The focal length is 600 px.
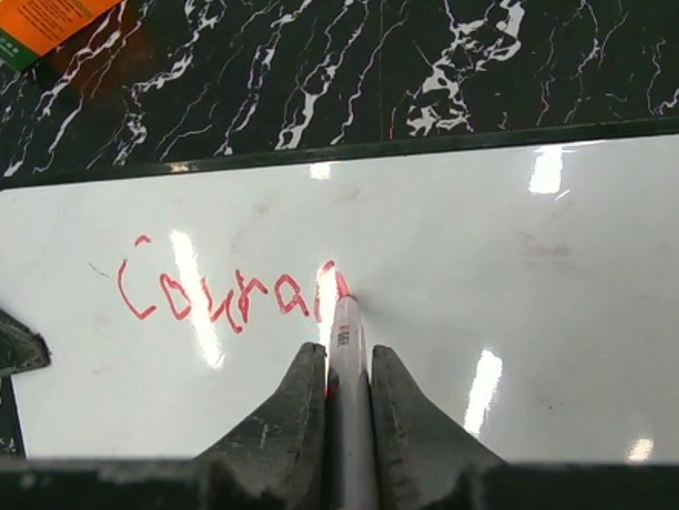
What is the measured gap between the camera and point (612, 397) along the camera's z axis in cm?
16.9

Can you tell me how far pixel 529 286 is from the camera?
18.3 cm

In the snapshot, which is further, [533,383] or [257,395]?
[257,395]

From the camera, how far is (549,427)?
0.172 metres

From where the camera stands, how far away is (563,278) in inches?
7.09

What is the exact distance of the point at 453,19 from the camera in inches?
18.03

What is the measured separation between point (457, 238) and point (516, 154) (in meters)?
0.032

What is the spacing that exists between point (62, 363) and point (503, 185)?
0.209 meters

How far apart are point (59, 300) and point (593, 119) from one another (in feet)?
1.069

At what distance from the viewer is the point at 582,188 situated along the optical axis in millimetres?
178

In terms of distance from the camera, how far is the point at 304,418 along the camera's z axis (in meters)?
0.096

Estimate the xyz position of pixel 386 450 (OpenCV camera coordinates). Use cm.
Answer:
(0.7, 2.8, 8.4)

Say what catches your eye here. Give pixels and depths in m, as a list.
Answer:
- white marker (352, 449): 0.095 m

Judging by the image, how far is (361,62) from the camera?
47.4cm

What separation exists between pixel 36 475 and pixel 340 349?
11.4 cm

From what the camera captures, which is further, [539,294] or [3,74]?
[3,74]

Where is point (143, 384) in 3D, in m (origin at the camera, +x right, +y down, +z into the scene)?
(-0.082, 0.055, 0.252)

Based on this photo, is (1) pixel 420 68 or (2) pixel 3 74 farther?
(2) pixel 3 74
